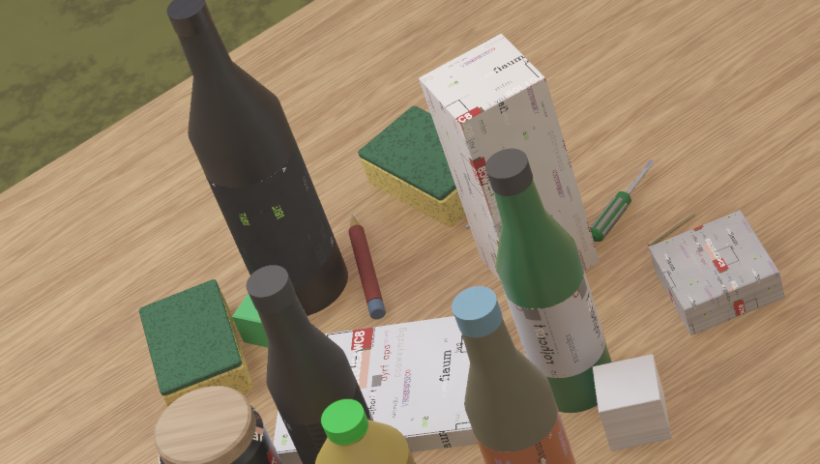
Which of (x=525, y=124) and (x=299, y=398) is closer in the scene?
(x=299, y=398)

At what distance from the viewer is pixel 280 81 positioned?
2.055 meters

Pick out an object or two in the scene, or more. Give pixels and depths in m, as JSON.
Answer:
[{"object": "bottle", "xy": [545, 286], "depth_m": 1.579}]

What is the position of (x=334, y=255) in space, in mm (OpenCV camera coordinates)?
(-62, 19, 1813)

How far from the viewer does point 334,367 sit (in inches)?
61.40

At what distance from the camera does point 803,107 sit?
6.047 ft

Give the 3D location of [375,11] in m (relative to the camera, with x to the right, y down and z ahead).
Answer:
(-0.032, -0.208, 2.094)

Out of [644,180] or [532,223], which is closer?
[532,223]

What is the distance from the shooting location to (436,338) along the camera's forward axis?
1738 mm

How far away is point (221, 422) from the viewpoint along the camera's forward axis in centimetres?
158.7

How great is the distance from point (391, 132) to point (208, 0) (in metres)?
1.404

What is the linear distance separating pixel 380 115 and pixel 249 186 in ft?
0.933

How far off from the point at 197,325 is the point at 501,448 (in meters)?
0.379

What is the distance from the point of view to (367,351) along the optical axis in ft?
5.736

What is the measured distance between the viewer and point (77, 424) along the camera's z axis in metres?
1.803

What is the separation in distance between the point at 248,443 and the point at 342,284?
27.7cm

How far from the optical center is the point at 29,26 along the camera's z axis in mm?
3326

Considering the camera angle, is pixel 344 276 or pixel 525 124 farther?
pixel 344 276
